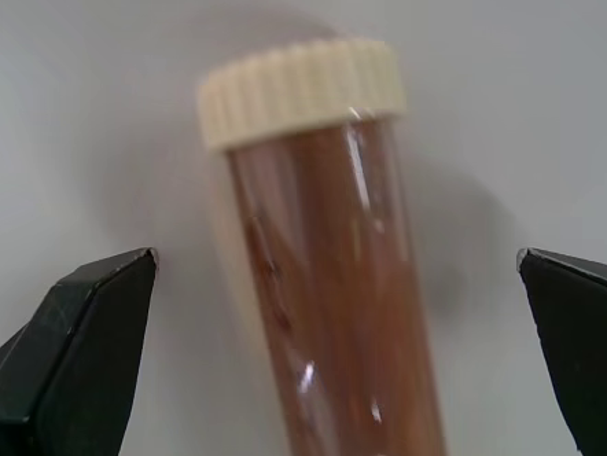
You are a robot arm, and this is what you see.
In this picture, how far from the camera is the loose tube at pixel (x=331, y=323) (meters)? Roughly 0.088 m from the viewpoint.
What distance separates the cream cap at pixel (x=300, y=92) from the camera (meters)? Maybe 0.085 m.
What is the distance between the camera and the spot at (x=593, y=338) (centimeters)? I'd say 8.0 cm.
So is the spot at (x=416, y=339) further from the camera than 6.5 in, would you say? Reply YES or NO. NO
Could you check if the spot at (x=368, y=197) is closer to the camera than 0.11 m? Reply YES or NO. YES
